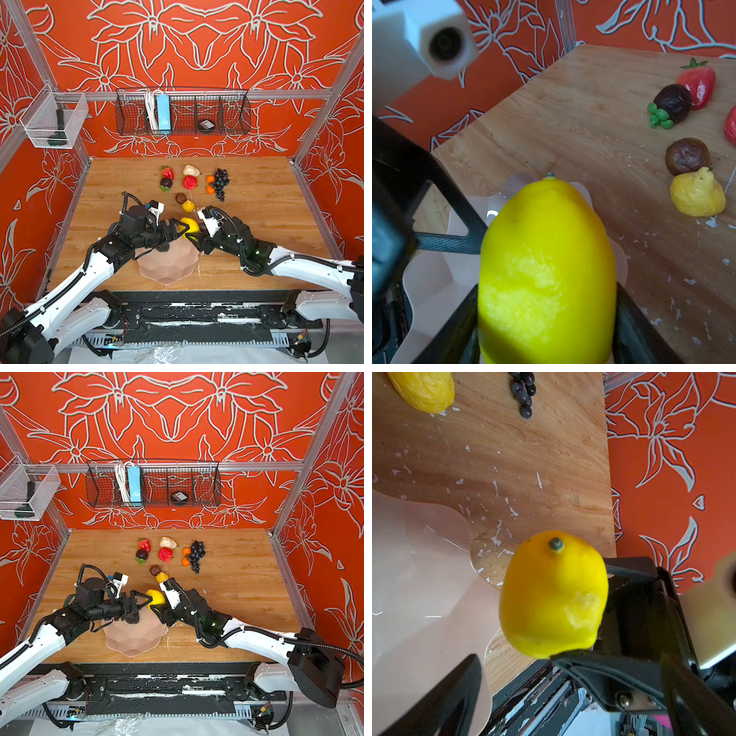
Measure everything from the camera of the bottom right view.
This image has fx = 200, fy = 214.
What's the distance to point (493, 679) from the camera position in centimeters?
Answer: 29.4
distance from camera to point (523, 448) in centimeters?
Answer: 35.1
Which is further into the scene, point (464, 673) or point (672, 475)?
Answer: point (672, 475)
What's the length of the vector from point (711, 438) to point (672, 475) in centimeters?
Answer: 13.3
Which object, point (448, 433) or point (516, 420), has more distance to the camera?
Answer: point (516, 420)
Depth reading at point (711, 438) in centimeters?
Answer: 55.5
